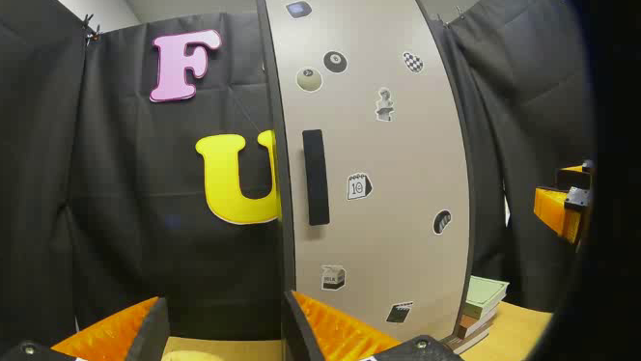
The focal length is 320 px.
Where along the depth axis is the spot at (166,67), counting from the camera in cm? 94.0
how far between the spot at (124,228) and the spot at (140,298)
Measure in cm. 27.2
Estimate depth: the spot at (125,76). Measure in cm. 92.5
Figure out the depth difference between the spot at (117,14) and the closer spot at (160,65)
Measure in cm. 92.0
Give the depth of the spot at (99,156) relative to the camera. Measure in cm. 84.8
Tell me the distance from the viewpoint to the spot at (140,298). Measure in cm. 78.7
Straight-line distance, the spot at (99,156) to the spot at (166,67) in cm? 45.2
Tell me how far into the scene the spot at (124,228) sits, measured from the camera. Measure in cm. 81.4
